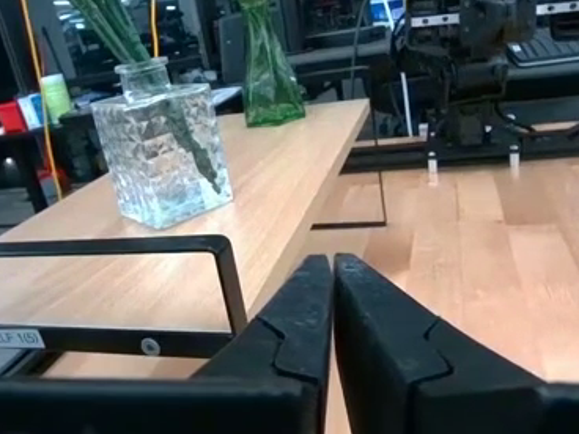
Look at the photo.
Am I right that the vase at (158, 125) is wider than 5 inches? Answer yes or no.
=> No
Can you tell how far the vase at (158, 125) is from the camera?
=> 10.4 inches
